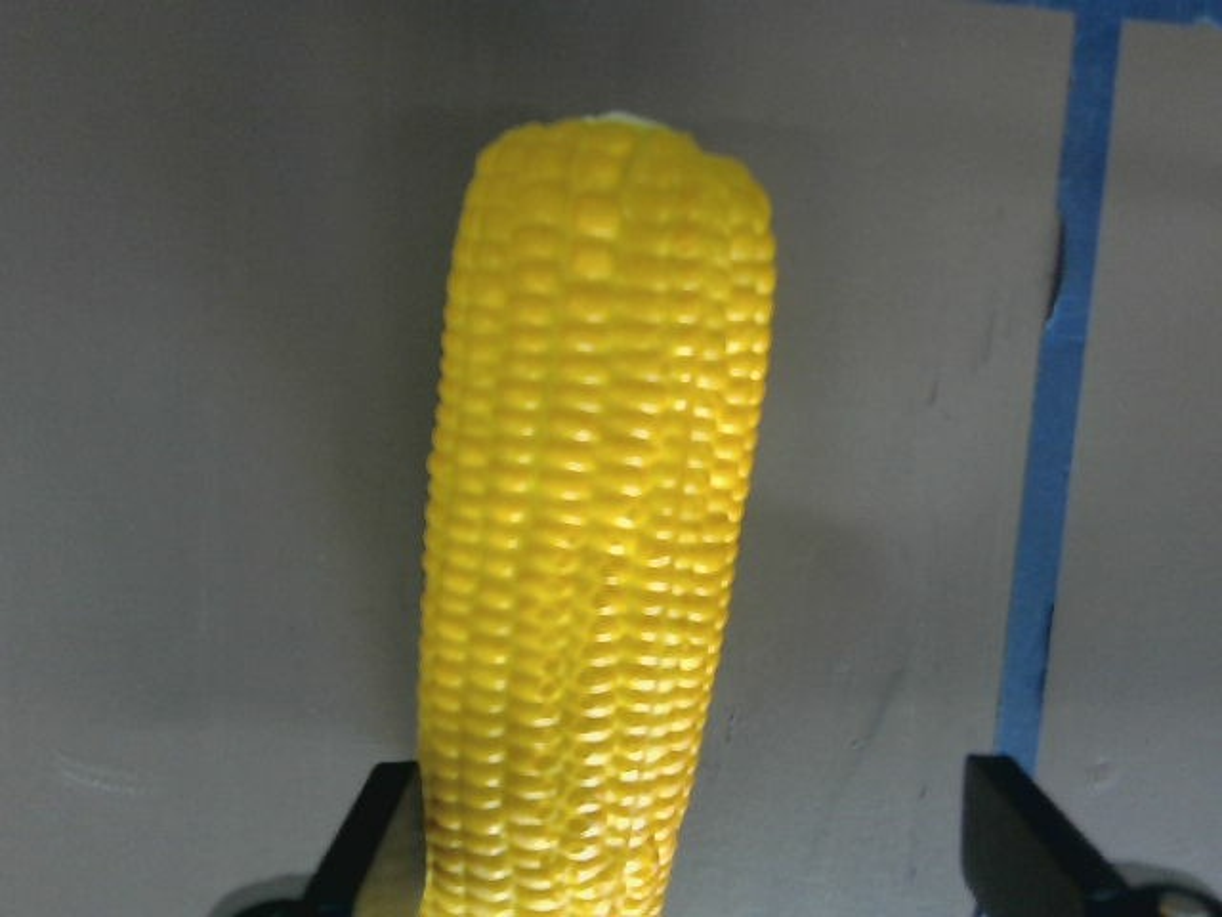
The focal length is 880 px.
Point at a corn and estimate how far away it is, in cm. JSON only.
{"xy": [608, 310], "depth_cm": 12.1}
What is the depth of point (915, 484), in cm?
17.8
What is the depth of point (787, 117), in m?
0.17
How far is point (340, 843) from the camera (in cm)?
12.0
